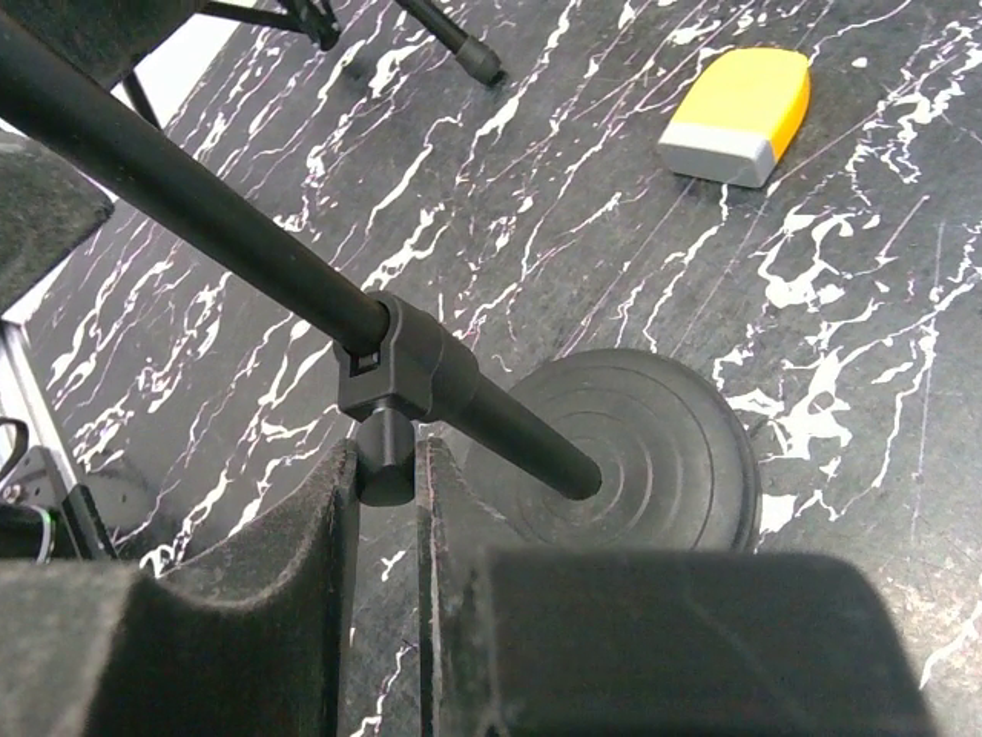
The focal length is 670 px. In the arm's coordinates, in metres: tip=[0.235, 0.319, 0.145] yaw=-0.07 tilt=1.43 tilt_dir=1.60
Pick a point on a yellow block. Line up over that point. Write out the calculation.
Yellow block: pixel (740, 114)
Spot straight below the gripper: (388, 454)
Gap right in the image ≈ 0.092 m
Gap up in the image ≈ 0.157 m
Image right, in the arm's axes = (cos(yaw), sin(yaw)) = (cos(-0.07), sin(-0.07)) = (0.998, -0.070)
Image up, in the arm's axes = (-sin(yaw), cos(yaw)) = (0.070, 0.998)
Move = gap right · image right + gap up · image up = 0.092 · (0.998, -0.070) + 0.157 · (0.070, 0.998) = (0.103, 0.150) m
Goal = tip + move = (0.235, 0.319) + (0.103, 0.150) = (0.338, 0.469) m
Distance to move = √(0.103² + 0.150²) = 0.182 m
Lined up already (within 0.02 m)? 0.182 ≥ 0.02, so no
